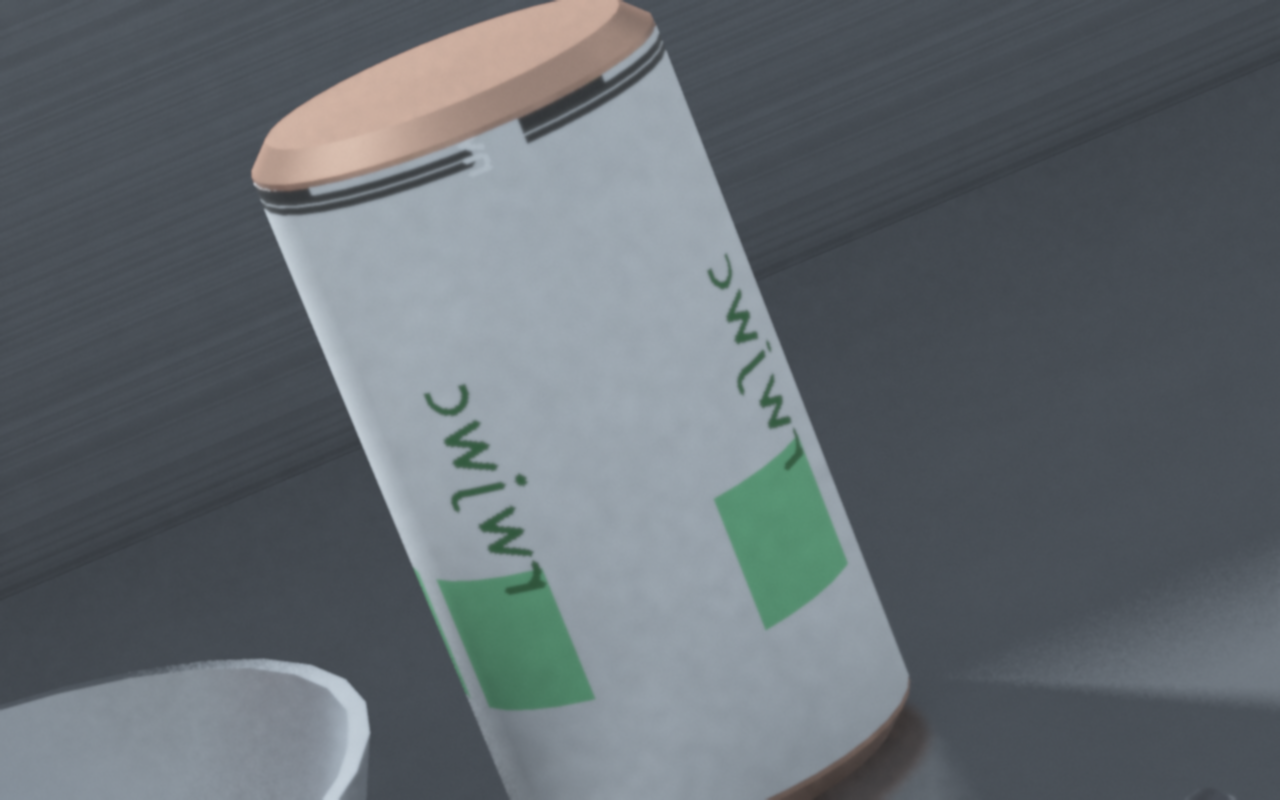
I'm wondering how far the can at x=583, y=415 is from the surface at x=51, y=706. 12.0 cm
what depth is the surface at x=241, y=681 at 73.4 cm
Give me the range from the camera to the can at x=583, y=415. 69.2 cm
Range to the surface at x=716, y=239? 70.6 cm
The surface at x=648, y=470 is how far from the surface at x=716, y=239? 3.8 cm
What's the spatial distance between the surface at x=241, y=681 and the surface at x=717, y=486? 8.7 cm
